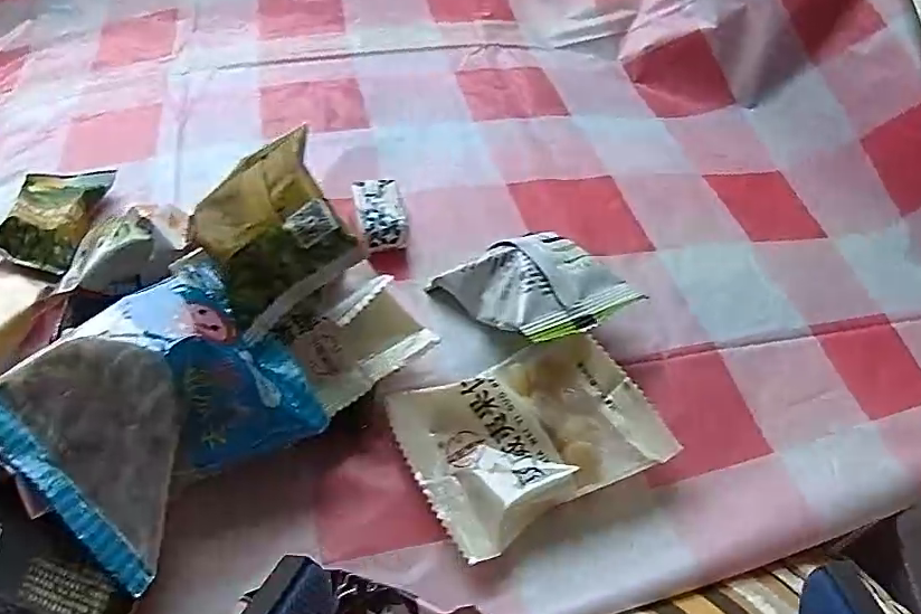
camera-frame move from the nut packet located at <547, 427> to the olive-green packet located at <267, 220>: 84 mm left, 64 mm up and 32 mm back
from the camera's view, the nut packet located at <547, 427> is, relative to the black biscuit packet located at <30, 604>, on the right.
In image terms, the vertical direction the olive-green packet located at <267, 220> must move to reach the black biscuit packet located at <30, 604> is down.
